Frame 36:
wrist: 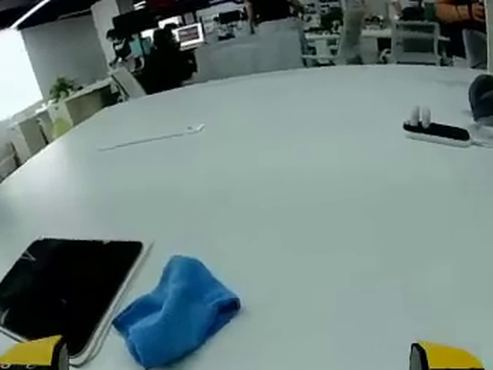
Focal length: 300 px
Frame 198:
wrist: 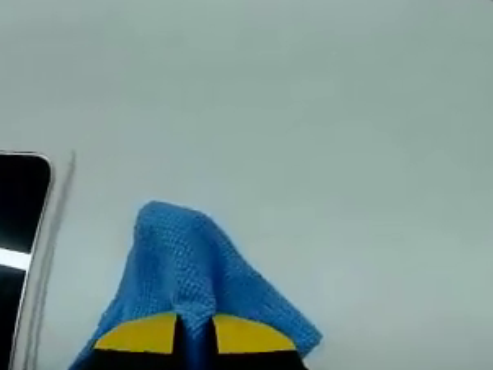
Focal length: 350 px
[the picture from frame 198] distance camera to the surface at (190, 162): 16 cm
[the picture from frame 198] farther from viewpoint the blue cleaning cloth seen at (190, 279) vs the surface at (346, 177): the surface at (346, 177)
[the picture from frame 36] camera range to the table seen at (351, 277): 24 cm
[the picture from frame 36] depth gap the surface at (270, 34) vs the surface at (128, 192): 69 cm
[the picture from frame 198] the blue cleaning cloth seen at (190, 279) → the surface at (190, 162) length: 7 cm
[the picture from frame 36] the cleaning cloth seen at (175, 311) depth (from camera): 21 cm
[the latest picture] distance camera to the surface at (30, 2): 23 cm
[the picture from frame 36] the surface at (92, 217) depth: 41 cm
